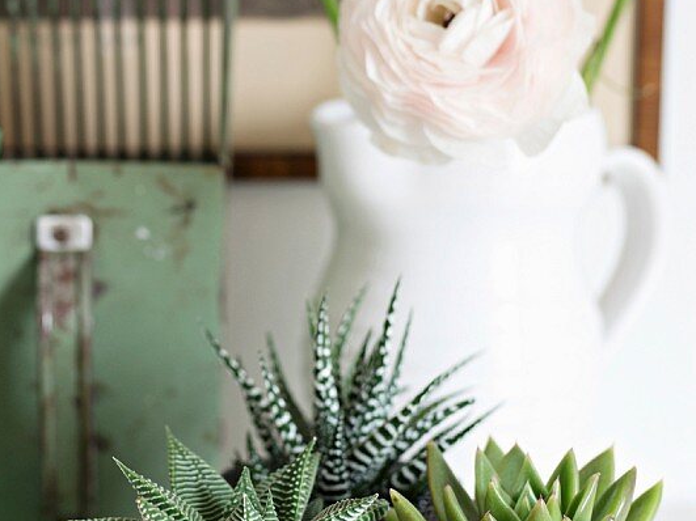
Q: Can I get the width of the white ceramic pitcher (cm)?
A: 13.6 centimetres
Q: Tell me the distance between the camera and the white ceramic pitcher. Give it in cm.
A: 84.6 centimetres
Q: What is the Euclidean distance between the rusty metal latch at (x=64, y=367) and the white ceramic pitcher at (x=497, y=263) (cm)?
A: 19.5 centimetres
